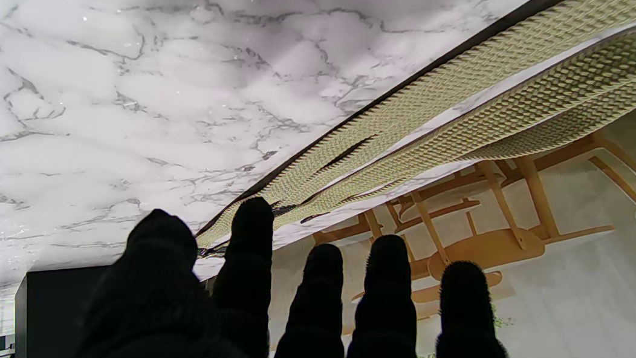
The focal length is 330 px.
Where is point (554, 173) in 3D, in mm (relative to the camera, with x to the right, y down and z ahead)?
(383, -9, 554)

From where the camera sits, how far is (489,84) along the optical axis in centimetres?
23.4

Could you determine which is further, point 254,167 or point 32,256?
point 32,256

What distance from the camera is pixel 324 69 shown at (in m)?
0.184

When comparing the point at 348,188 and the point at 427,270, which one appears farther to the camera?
the point at 427,270

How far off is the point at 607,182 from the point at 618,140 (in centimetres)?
7.0

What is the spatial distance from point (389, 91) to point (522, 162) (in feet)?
1.505

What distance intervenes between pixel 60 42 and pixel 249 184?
7.46 inches

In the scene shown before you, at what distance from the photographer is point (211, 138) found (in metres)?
0.216

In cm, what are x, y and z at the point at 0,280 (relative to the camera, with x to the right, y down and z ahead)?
(-37.4, 11.9, 36.2)

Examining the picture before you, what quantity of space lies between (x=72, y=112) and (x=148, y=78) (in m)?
0.045

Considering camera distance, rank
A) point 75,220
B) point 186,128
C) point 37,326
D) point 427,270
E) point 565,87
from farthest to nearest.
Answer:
point 427,270 > point 37,326 > point 75,220 > point 565,87 > point 186,128

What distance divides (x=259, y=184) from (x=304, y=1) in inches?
7.53

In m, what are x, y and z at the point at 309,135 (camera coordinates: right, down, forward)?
(-0.007, -0.032, 0.248)

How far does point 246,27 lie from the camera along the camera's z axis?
144 millimetres

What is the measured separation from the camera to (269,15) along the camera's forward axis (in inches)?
5.58

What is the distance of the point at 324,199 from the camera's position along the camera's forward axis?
14.83 inches

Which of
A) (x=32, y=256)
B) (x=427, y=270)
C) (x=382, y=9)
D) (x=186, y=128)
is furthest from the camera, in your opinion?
(x=427, y=270)

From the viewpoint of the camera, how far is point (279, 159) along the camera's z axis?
27.1 cm

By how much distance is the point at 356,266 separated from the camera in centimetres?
65.2

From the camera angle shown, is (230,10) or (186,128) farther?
(186,128)

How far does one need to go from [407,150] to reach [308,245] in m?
0.451

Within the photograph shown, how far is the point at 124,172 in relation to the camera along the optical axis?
0.734 feet
